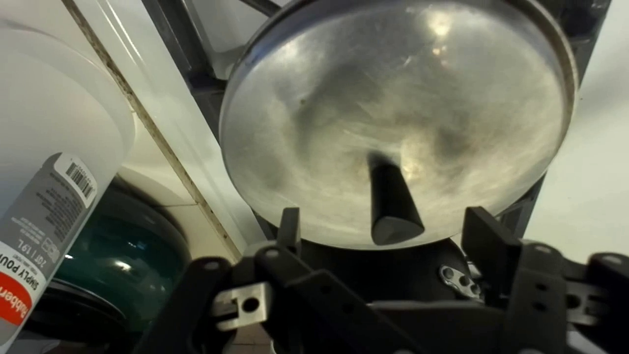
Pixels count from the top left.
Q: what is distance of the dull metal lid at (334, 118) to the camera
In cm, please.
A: approximately 14.5 cm
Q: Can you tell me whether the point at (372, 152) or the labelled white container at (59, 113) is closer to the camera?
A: the point at (372, 152)
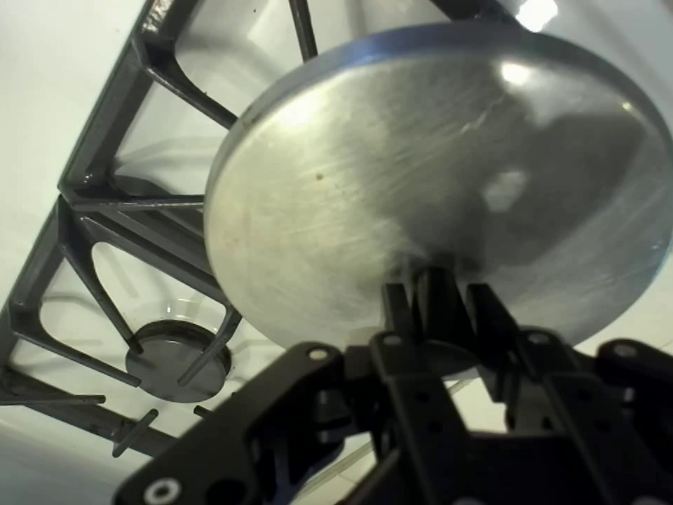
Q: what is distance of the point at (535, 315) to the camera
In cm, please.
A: approximately 17.7 cm
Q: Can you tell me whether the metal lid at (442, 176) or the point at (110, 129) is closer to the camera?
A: the metal lid at (442, 176)
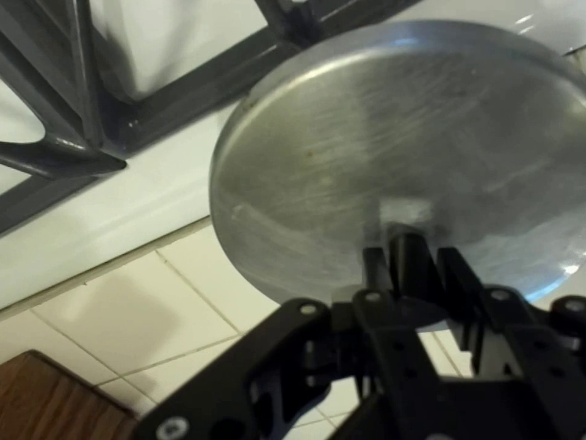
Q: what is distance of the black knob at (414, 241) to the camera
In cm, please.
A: approximately 15.8 cm
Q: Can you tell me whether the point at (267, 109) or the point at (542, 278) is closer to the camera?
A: the point at (267, 109)
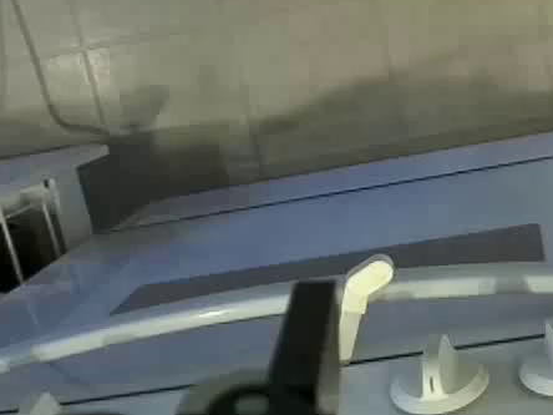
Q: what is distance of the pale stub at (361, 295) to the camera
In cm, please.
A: approximately 56.7 cm
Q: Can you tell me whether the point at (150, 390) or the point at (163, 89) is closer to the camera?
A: the point at (150, 390)
